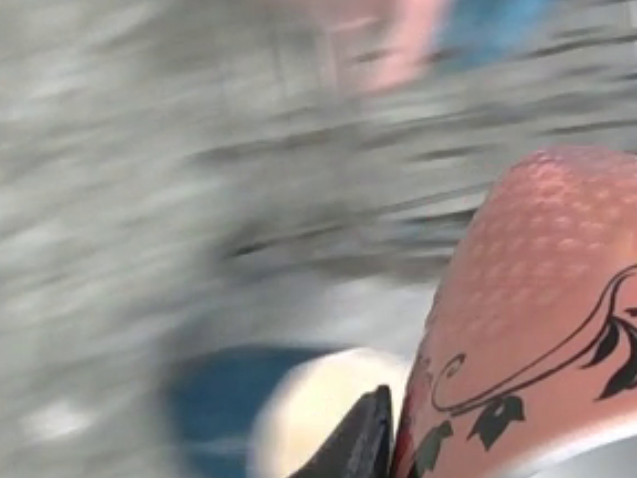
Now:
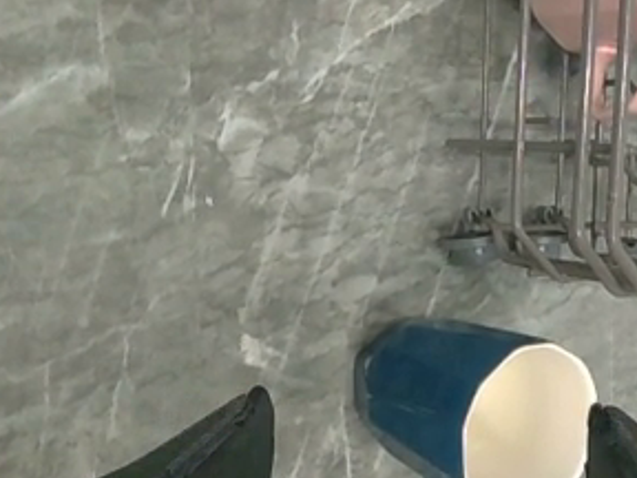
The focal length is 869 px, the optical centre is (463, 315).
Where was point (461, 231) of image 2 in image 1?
[243, 246]
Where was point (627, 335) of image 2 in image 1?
hidden
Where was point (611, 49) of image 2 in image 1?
[350, 24]
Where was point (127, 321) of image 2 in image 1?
out of view
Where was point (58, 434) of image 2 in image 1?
out of view
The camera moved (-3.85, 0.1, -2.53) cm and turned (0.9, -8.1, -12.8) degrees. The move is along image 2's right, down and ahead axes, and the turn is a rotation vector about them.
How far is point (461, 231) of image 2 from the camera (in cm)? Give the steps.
Same point in image 1: (243, 246)
Lens distortion: small
Corrected for the turn = (243, 246) rotated by (-0.9, 8.1, 12.8) degrees = (388, 229)
Disparity in x = 388 - 461 = -73 px
Pixels from centre = 388 - 463 = -75 px
Depth = (focal length × move right - pixels from centre × move ahead) / disparity = (869 × (-3.85) - (-75) × (-2.53)) / (-73) = (-3345.65 - 189.75) / (-73) = -3535.4 / (-73) = 48.4 cm
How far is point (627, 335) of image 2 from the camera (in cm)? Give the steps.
Same point in image 1: hidden, so can't triangulate
Estimated depth ≈ 59.4 cm
